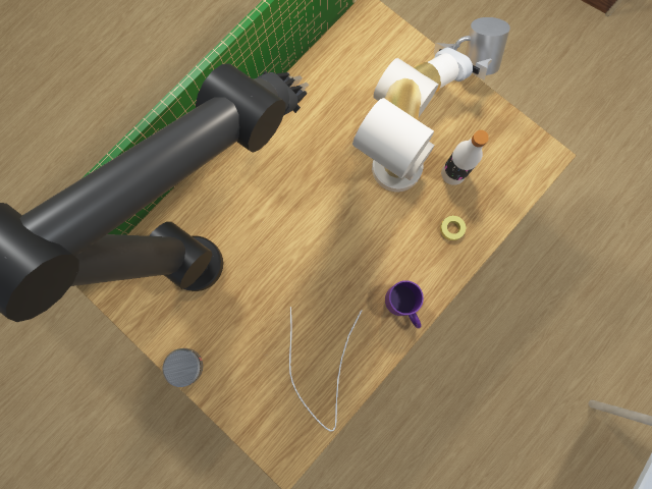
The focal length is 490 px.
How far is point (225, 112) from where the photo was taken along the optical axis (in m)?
0.741

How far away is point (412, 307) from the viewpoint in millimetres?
1151

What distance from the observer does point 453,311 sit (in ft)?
6.079

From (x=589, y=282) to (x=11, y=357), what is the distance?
220.0 cm

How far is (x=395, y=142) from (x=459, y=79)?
40.3cm

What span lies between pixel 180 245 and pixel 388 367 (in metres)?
0.540

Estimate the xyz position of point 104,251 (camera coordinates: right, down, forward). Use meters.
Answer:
(-0.321, 0.010, 0.711)

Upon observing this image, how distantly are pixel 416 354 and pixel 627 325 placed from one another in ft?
2.607

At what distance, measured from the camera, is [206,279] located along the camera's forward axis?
1.139m

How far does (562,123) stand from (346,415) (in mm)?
1519

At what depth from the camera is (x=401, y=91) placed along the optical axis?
0.918m

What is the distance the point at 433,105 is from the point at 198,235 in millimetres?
670

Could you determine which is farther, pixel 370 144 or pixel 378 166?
pixel 378 166

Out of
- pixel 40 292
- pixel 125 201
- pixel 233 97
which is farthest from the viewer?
pixel 233 97

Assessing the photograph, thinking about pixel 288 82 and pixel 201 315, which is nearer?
pixel 288 82

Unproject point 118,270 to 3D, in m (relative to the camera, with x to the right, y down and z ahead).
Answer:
(-0.318, 0.040, 0.753)

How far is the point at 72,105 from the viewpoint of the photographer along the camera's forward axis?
2.022m

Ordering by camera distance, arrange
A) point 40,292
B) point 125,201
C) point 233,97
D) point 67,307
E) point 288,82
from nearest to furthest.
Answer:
point 40,292
point 125,201
point 233,97
point 288,82
point 67,307

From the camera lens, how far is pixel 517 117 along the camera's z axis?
1.231 metres

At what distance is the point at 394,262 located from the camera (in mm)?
1174

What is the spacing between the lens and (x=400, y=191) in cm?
119.4

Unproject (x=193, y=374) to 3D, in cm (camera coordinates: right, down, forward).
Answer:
(-29.9, 29.2, 110.3)
